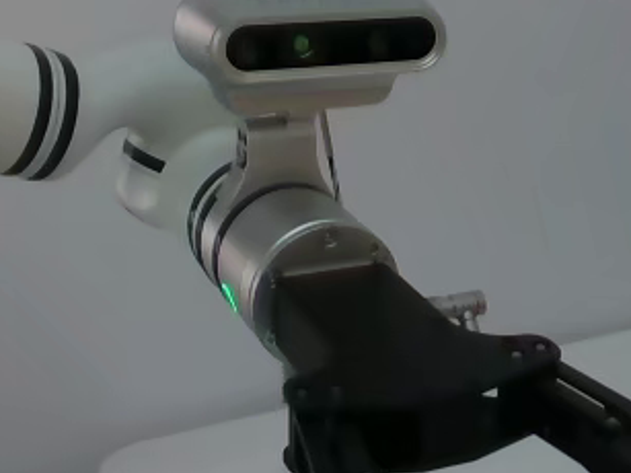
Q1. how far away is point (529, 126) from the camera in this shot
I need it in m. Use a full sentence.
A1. Seen from the camera, point (529, 126) lies at a depth of 0.857 meters.

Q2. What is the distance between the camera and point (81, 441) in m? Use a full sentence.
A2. The range from the camera to point (81, 441) is 0.865 meters.

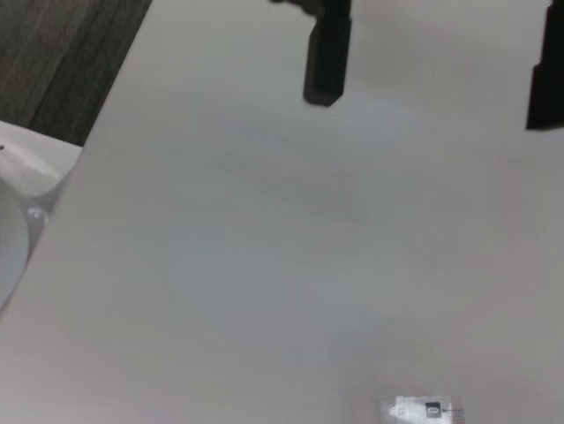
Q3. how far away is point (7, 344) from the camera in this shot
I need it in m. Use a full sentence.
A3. Seen from the camera, point (7, 344) lies at a depth of 0.198 meters.

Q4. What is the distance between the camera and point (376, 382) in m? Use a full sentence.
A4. The range from the camera to point (376, 382) is 0.196 meters.

